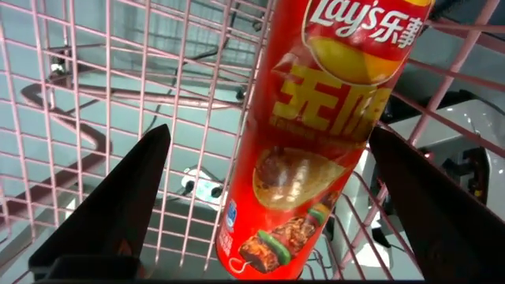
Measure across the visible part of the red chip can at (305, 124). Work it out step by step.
True span ≈ 6.1 cm
Opposite edges: (252, 100), (362, 151)
Span in pixels = √((362 − 252)² + (151 − 100)²) = 121 px
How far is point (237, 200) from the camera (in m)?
0.154
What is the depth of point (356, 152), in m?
0.129
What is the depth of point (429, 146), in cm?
65.8
